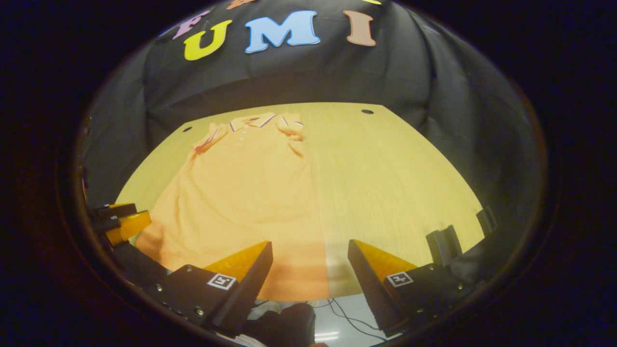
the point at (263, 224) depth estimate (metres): 0.218
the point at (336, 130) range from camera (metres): 0.428
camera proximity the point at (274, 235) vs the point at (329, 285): point at (329, 285)
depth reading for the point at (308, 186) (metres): 0.273
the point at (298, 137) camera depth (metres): 0.379
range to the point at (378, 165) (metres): 0.311
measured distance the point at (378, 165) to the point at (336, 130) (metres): 0.187
